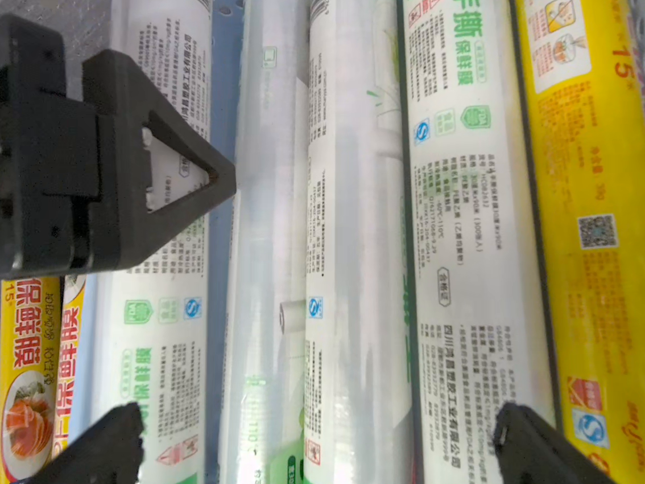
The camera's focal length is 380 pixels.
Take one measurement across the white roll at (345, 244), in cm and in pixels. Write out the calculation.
Physical size ≈ 4.5 cm
Endpoints: (307, 246), (404, 243)
Size in the image = √((404 − 307)² + (246 − 243)²) = 97 px
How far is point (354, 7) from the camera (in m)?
0.189
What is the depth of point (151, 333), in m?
0.163
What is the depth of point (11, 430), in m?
0.277
